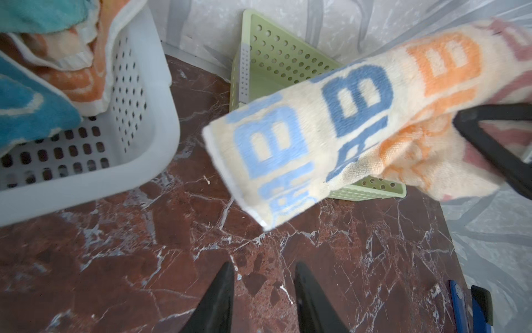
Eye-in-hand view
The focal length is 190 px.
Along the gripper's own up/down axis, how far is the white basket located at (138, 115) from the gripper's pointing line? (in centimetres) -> up: 5.6
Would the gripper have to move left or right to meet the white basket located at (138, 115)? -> left
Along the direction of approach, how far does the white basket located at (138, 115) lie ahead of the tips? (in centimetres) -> 8.2
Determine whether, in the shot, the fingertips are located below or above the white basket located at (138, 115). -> below
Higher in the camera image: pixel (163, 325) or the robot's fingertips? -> the robot's fingertips
